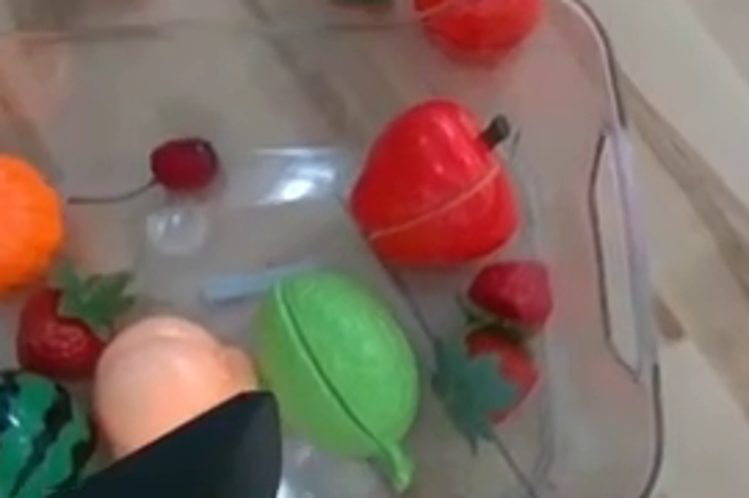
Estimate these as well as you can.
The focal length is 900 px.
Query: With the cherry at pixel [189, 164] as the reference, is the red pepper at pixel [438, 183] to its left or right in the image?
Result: right
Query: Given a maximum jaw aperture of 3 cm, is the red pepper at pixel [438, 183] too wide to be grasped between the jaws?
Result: yes
